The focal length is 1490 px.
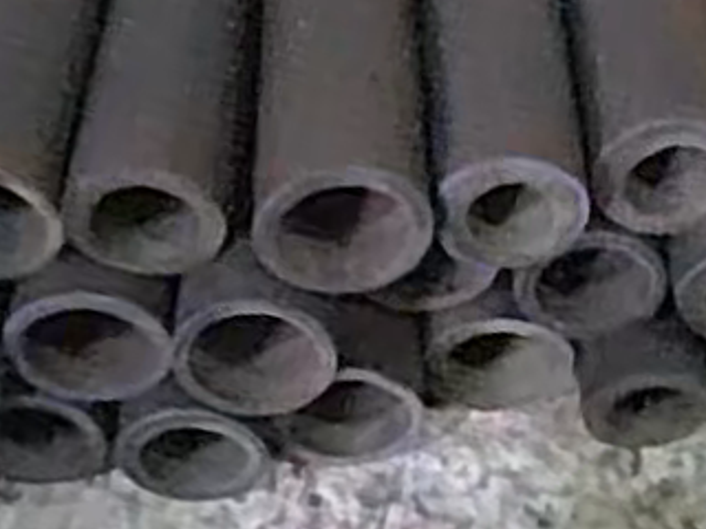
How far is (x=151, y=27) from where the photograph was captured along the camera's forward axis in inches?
21.49

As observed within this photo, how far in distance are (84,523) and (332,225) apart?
0.500 ft

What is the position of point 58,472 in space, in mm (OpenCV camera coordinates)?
(-107, 75, 566)

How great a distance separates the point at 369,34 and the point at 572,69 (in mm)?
74

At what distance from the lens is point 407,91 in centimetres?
51.5

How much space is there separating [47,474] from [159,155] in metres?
0.137

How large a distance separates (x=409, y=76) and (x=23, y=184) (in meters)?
0.134

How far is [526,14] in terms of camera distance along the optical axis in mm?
539

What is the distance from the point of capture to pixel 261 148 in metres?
0.506

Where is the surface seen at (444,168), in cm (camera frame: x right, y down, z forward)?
(3.0, -3.1, 48.7)

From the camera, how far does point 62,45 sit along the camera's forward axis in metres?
0.537

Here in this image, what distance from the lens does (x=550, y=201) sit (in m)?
0.485

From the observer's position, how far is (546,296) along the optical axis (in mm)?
571

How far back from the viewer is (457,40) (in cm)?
53.0

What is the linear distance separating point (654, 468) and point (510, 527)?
0.060m

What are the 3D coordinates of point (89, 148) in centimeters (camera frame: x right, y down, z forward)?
(-8.7, -3.9, 50.5)

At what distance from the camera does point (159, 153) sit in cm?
51.0
